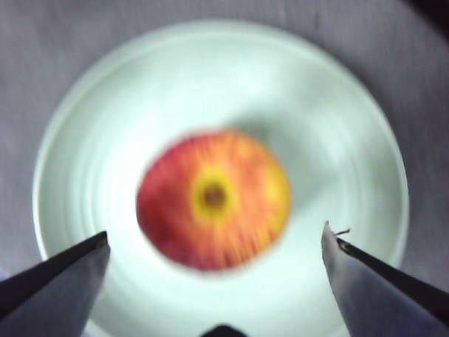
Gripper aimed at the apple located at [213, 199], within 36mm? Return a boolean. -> True
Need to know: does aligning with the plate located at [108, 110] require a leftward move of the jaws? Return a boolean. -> True
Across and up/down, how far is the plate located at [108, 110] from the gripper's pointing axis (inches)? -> Left by 2.5in, up by 1.5in.
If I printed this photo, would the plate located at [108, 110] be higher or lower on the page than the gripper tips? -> Higher.
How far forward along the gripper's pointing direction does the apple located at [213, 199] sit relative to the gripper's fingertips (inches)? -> Roughly 0.3in.
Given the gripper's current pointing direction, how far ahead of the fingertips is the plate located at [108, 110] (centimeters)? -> Roughly 8.2cm.
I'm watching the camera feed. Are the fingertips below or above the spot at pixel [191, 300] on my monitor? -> Above.
